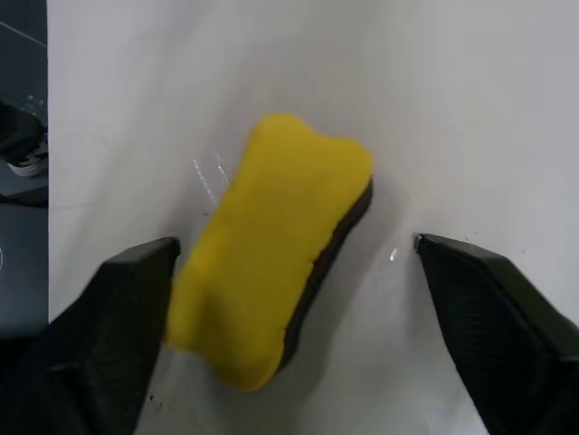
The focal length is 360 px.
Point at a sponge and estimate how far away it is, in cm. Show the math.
Location: (248, 283)
Edges: (210, 364), (325, 137)
Size in the image = √((325 − 210)² + (364 − 137)²) = 254 px
Real size ≈ 6.5 cm
Depth = focal length × real size ÷ size in the image = 360 × 6.5 ÷ 254 = 9.2 cm
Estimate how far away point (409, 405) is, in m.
0.094
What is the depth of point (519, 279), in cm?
6.7
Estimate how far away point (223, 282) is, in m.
0.088
